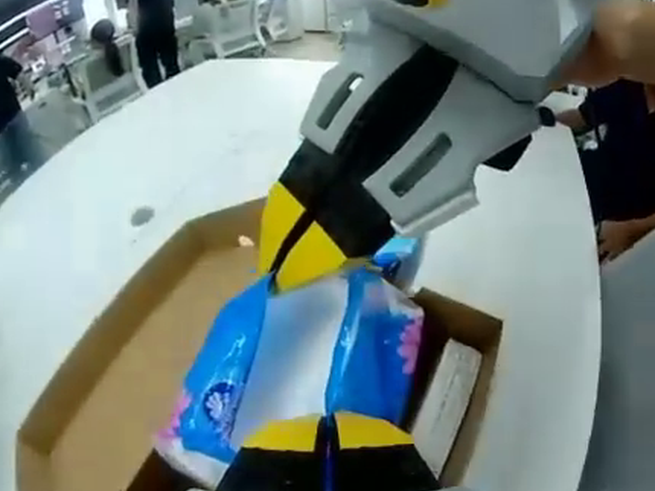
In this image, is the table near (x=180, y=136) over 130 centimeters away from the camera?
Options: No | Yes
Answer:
No
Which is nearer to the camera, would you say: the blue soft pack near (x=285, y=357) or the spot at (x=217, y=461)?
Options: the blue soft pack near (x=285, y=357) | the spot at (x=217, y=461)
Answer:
the spot at (x=217, y=461)
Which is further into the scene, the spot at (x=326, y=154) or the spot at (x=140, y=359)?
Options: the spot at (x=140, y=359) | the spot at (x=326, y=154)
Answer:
the spot at (x=140, y=359)
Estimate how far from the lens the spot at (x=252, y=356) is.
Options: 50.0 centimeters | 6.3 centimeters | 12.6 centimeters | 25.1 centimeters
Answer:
12.6 centimeters
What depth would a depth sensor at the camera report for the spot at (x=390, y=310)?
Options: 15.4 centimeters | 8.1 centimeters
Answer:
15.4 centimeters
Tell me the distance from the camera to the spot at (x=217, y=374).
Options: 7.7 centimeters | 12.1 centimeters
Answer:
12.1 centimeters
